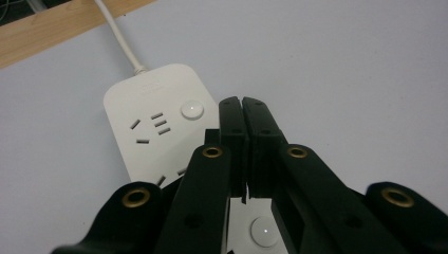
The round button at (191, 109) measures 1.4cm across.
